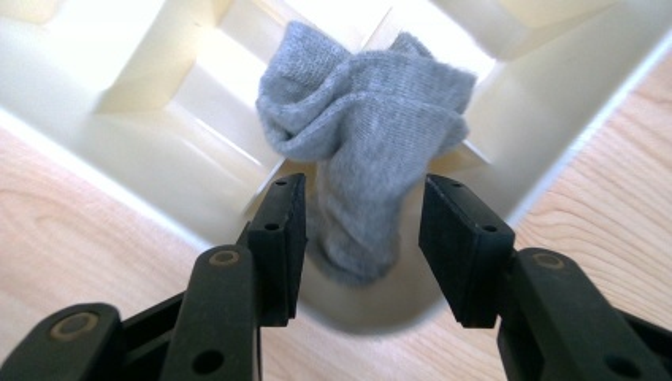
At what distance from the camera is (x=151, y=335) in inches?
2.47

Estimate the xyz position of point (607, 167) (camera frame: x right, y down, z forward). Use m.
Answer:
(0.135, -0.011, 0.169)

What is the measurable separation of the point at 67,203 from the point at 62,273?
3.8cm

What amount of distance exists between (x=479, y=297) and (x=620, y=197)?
0.151 m

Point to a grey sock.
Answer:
(365, 119)

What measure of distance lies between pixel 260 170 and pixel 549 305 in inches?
5.14

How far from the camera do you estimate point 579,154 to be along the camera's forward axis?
0.547 feet

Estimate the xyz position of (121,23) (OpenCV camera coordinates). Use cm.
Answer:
(-9.2, -7.2, 14.7)

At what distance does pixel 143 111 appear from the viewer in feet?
0.454

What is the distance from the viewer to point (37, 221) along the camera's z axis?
0.167m

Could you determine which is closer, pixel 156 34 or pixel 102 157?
pixel 102 157

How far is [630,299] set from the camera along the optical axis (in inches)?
7.28

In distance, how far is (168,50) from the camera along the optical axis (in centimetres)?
12.7

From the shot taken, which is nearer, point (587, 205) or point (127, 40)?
point (127, 40)

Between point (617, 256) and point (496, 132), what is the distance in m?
0.118

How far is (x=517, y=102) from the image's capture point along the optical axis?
0.127m

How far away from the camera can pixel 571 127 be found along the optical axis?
0.091 metres

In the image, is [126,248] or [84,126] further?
[126,248]
